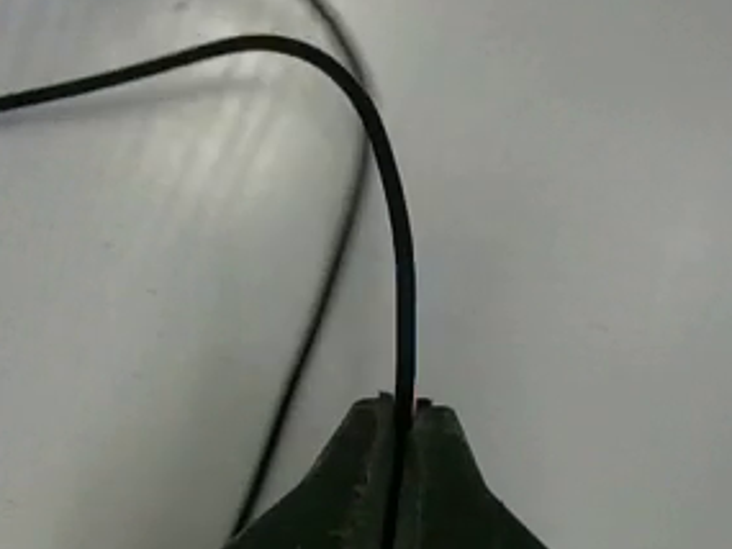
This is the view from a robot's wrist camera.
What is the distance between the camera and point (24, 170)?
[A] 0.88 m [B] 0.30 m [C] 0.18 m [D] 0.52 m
C
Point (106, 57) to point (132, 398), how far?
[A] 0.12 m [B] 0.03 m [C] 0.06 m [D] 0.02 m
C
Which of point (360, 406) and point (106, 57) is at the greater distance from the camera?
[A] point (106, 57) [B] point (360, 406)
A
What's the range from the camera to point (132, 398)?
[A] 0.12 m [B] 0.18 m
B
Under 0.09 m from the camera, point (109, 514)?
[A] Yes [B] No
B
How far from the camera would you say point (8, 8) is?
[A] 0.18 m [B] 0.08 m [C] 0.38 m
A
